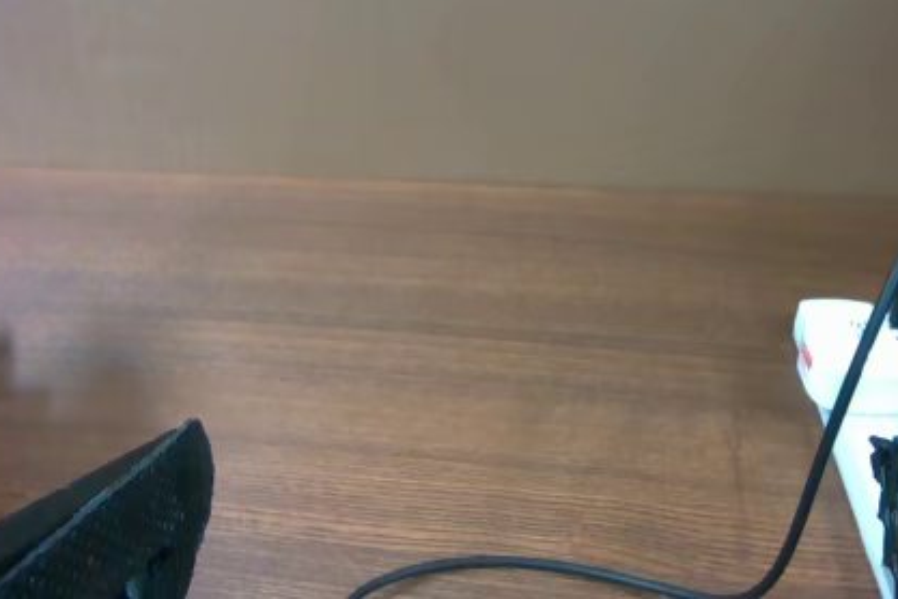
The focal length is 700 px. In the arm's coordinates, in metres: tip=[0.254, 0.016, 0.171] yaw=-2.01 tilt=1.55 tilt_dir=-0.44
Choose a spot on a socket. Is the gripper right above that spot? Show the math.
Socket: pixel (896, 388)
Going straight down, the gripper lands: below the image
Offset right in the image ≈ 0.168 m
Offset up in the image ≈ 0.191 m
Image right, in the arm's axes = (cos(yaw), sin(yaw)) = (cos(-2.01), sin(-2.01)) = (-0.425, -0.905)
Image up, in the arm's axes = (-sin(yaw), cos(yaw)) = (0.905, -0.425)
Move = offset right × image right + offset up × image up = 0.168 × (-0.425, -0.905) + 0.191 × (0.905, -0.425) = (0.101, -0.233) m
Goal = tip + move = (0.254, 0.016) + (0.101, -0.233) = (0.355, -0.217) m
Length of the move = √(0.101² + (-0.233)²) = 0.254 m
Lined up (within 0.02 m)? 0.254 ≥ 0.02, so no
